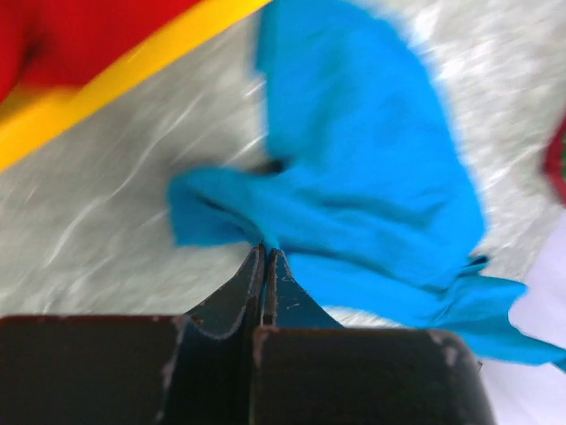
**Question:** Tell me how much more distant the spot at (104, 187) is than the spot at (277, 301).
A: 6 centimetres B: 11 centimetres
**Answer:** B

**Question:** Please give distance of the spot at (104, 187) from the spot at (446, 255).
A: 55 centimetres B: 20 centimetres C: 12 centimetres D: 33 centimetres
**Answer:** D

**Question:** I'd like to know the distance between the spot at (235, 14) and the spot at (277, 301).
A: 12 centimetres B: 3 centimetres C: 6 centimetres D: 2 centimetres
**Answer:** A

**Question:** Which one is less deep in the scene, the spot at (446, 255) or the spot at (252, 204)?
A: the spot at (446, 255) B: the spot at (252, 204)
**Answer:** B

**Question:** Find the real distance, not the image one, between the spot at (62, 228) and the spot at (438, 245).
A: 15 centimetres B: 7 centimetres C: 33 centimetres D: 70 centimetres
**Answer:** C

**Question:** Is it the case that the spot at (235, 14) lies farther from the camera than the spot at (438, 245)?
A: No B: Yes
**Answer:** A

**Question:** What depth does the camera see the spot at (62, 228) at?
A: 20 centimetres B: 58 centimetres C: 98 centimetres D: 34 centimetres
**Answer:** A

